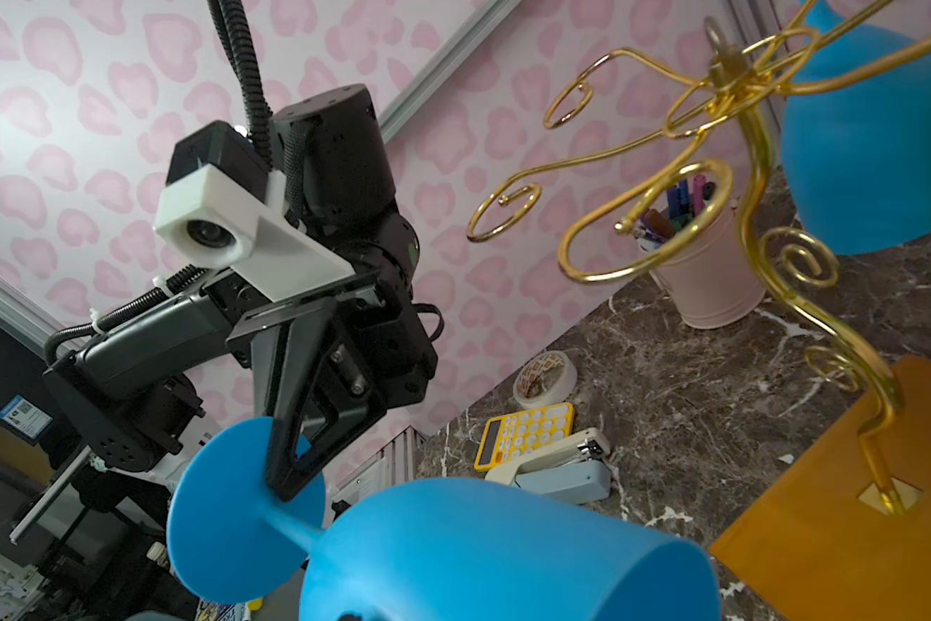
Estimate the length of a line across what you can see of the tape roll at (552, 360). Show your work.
True size ≈ 9.8 cm
Edges: (513, 385), (576, 371)
Apparent size = √((576 − 513)² + (385 − 371)²) = 65 px
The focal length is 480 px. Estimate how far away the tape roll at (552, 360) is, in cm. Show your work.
Distance from the camera = focal length × true size / apparent size = 480 × 9.8 / 65 = 72.4 cm
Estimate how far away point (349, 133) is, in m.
0.26
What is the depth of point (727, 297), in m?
0.52
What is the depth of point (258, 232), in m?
0.21
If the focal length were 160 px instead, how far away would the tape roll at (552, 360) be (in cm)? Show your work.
Distance from the camera = focal length × true size / apparent size = 160 × 9.8 / 65 = 24.1 cm
